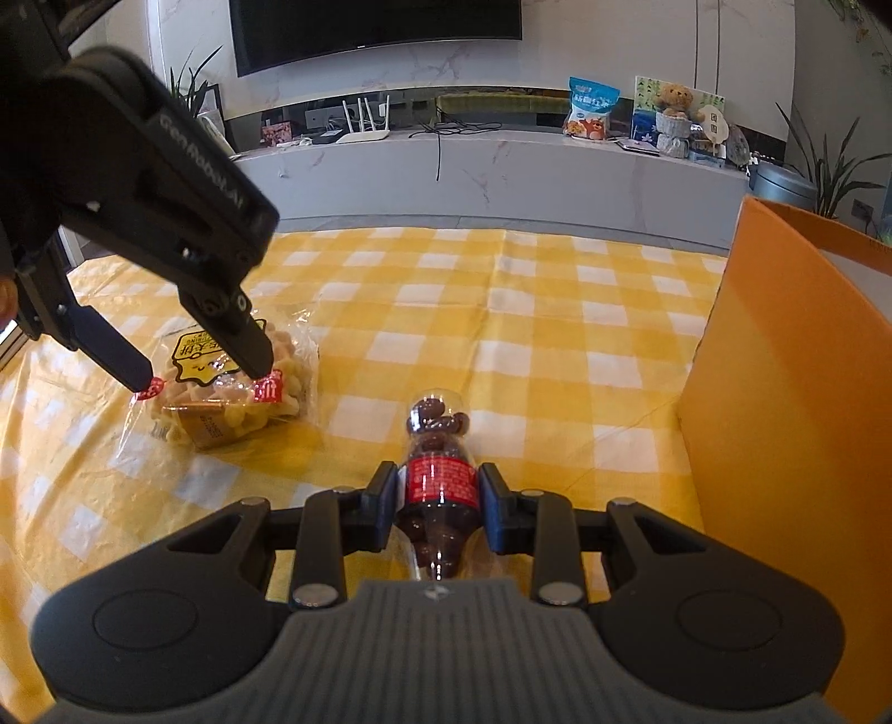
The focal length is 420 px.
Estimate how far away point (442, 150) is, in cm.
130.5
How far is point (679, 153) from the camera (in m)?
1.181
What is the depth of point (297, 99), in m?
1.476
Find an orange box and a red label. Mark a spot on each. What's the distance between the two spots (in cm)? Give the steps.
Orange box: at (785, 408), depth ≈ 9.3 cm
Red label: at (432, 478), depth ≈ 11.5 cm
Offset across the image ≈ 10.6 cm
Depth offset = 11.5 − 9.3 = 2.2 cm
Total distance = √(offset across the image² + depth offset²) = √(10.6² + 2.2²) = 10.8 cm
